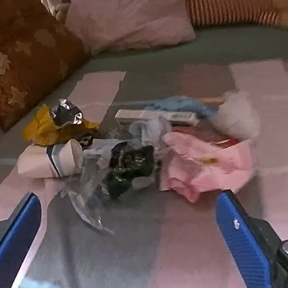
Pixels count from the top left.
- the paper cup near 48,162 width, estimated: 0.05 m.
